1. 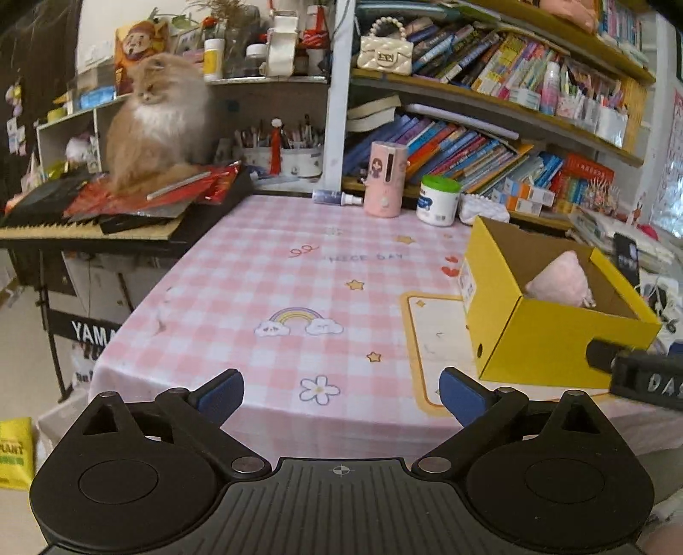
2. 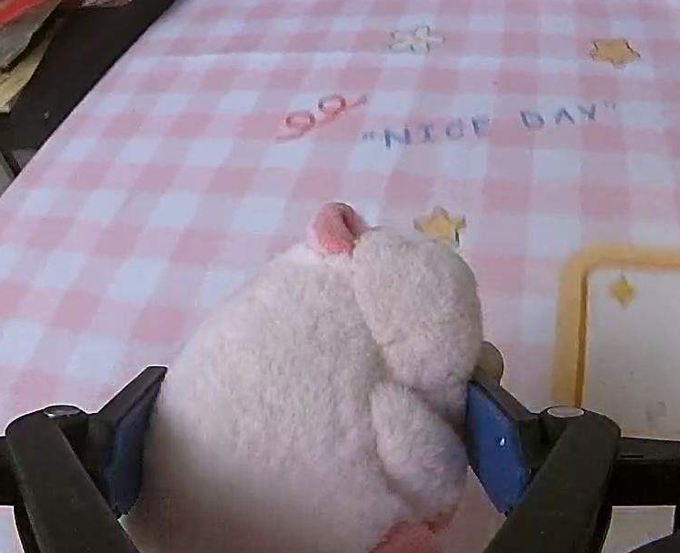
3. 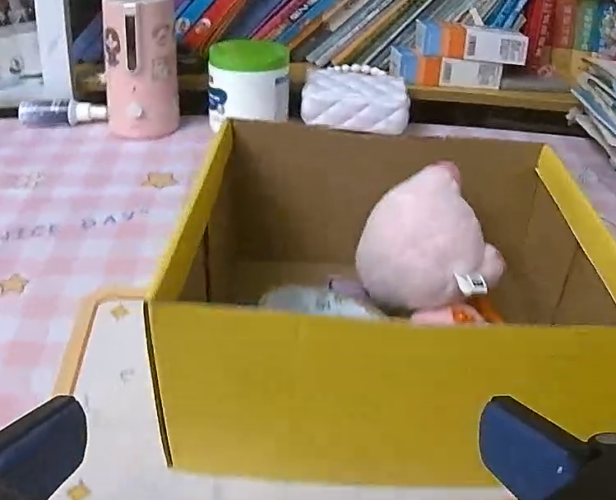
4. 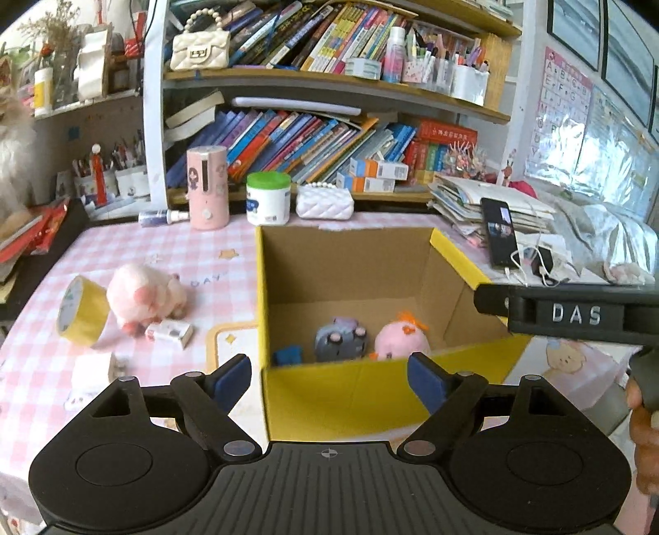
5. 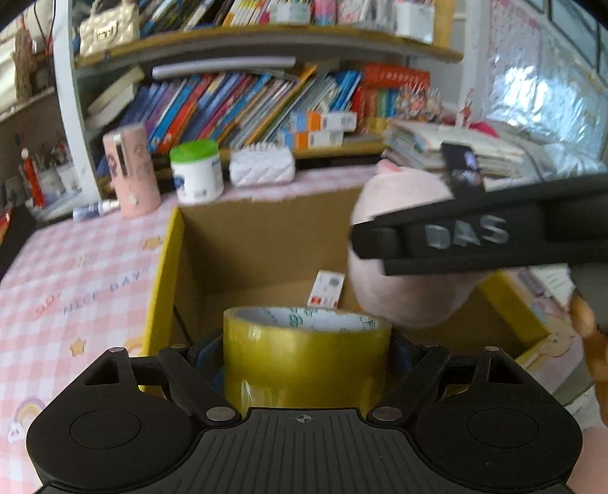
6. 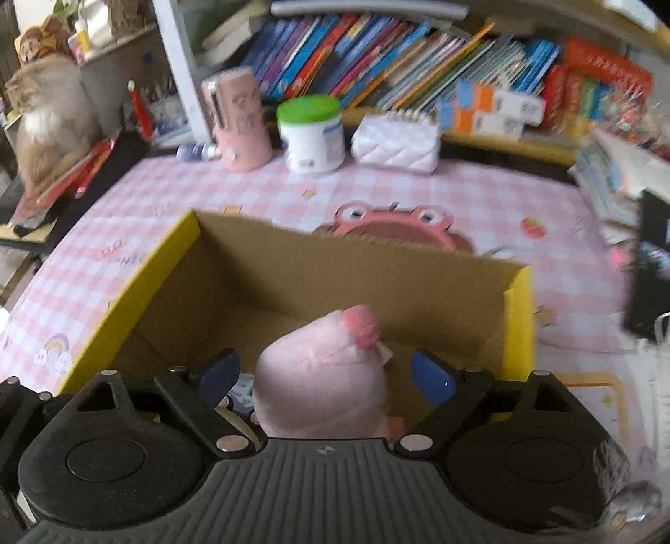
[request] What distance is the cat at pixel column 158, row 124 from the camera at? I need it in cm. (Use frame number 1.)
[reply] 55.4
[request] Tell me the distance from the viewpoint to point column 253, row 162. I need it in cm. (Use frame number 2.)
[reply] 41.0
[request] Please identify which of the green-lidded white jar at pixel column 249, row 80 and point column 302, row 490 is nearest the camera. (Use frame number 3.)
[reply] point column 302, row 490
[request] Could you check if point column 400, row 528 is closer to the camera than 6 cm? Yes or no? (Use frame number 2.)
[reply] no
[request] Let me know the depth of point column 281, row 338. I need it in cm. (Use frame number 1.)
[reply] 36.7
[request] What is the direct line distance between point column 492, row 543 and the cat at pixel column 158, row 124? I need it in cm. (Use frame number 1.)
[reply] 80.1
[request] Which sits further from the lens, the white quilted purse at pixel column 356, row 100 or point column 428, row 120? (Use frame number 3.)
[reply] point column 428, row 120
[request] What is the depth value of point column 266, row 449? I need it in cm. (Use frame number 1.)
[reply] 32.1
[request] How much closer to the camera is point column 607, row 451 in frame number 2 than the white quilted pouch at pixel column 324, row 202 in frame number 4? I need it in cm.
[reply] 56.4
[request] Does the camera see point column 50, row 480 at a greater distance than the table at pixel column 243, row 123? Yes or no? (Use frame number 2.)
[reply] no
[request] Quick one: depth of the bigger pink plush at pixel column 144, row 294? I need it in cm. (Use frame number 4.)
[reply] 30.1
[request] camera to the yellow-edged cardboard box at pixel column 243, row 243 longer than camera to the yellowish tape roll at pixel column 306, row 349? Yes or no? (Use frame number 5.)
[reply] yes
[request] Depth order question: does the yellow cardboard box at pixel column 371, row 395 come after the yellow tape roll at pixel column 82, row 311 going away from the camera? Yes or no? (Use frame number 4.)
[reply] no
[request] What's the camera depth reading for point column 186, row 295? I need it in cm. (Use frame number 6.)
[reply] 23.8
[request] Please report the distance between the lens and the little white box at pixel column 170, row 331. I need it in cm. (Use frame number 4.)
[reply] 33.2
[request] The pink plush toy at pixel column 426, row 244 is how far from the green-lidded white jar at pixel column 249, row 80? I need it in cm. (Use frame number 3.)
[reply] 37.9
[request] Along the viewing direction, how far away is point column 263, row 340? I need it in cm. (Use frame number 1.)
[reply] 36.1
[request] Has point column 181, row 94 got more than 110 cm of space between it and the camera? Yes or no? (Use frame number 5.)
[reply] no
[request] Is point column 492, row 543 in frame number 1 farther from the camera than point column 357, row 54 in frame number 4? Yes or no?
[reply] no
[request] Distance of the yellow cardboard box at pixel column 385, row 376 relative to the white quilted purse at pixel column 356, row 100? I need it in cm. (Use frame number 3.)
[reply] 48.6
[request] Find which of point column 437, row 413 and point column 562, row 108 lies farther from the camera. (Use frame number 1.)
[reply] point column 562, row 108
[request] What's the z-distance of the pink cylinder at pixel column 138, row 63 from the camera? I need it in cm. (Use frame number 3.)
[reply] 64.2
